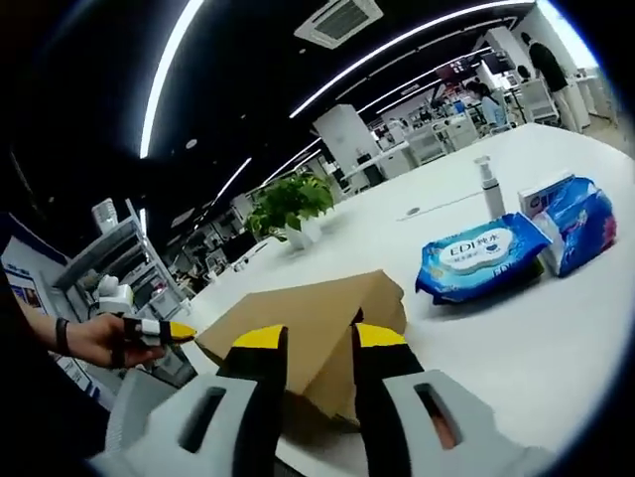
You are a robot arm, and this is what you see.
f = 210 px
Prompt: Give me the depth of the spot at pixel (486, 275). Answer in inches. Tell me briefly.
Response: The depth of the spot at pixel (486, 275) is 6.7 in.

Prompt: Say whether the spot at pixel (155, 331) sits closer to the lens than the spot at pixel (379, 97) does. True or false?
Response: True.

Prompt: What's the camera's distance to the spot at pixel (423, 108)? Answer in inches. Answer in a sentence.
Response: The distance from the camera to the spot at pixel (423, 108) is 191.7 in.

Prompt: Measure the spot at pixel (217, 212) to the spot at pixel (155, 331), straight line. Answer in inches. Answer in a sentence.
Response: The vector from the spot at pixel (217, 212) to the spot at pixel (155, 331) has a length of 236.5 in.

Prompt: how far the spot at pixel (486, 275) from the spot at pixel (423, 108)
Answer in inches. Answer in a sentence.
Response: Measured point to point, the spot at pixel (486, 275) and the spot at pixel (423, 108) are 265.0 in apart.

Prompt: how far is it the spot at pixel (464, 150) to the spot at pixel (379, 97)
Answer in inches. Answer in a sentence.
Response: The spot at pixel (464, 150) and the spot at pixel (379, 97) are 223.3 in apart.

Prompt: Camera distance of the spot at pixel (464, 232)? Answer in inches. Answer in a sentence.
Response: From the lens, the spot at pixel (464, 232) is about 10.1 in away.

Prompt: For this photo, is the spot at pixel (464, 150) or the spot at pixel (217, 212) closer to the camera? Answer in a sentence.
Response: Of the spot at pixel (464, 150) and the spot at pixel (217, 212), the one in front from the camera's view is the spot at pixel (464, 150).

